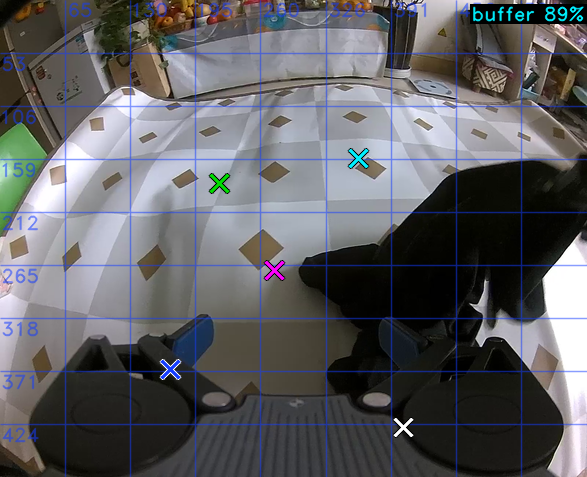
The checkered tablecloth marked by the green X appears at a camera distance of 45.2 centimeters.
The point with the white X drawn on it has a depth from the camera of 4.9 centimeters.
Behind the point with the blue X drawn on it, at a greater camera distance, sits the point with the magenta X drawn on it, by 24.2 centimeters.
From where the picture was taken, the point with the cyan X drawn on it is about 46.7 centimeters away.
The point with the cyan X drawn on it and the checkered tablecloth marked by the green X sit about 25.0 centimeters from each other.
